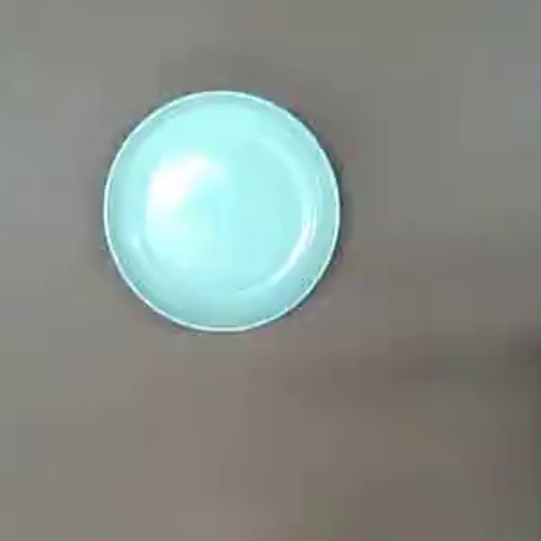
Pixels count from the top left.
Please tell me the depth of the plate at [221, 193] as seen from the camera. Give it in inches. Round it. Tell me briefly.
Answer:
The estimated depth of the plate at [221, 193] from the camera is 24 in.
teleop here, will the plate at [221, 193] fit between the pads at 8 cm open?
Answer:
no
